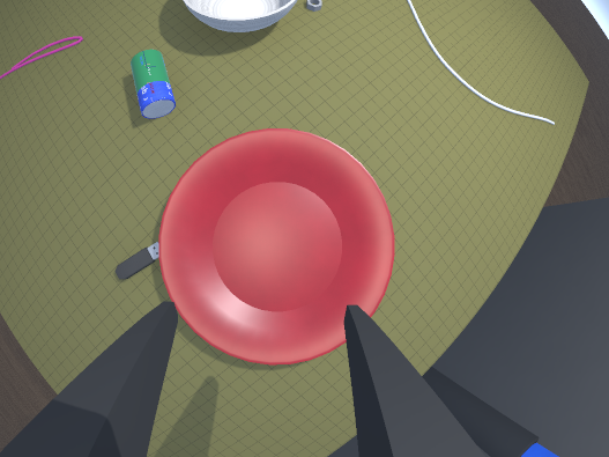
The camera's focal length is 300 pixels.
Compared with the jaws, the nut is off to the right.
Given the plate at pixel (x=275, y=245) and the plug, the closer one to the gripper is the plate.
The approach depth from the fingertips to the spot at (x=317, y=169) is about 15.8cm.
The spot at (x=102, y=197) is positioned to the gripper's left.
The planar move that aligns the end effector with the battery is 10.6cm to the left and 8.9cm up.
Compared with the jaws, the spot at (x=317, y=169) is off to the right.
